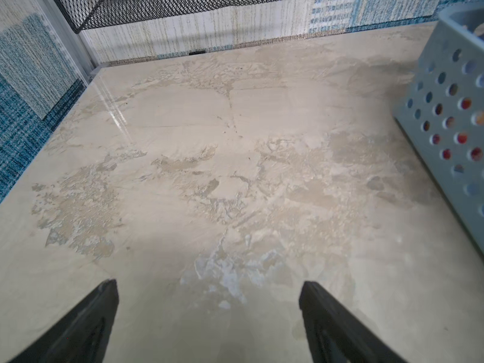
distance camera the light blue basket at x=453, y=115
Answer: Around 6 in.
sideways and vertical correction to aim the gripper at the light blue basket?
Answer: Just 7 in to the right and 2 in up.
